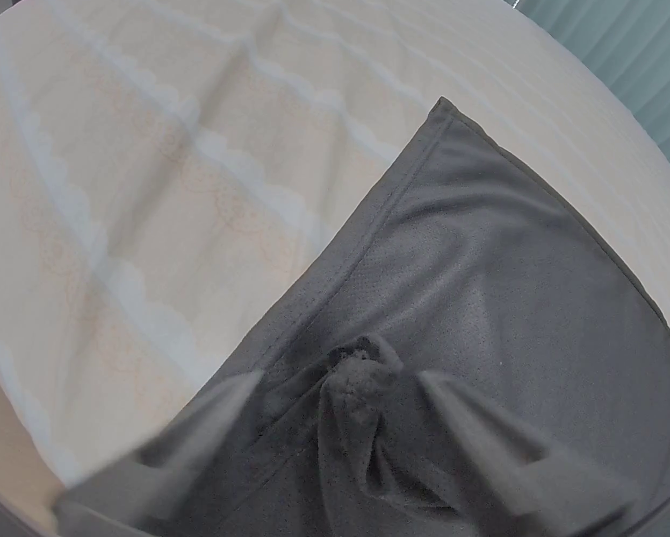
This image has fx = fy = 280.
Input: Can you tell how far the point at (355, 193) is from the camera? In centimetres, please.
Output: 14.5 cm
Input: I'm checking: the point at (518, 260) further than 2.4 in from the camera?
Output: yes
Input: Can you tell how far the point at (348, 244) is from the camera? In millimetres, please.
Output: 130 mm
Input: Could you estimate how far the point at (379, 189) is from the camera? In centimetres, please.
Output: 14.7 cm
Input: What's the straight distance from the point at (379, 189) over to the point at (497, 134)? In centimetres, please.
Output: 15.1 cm
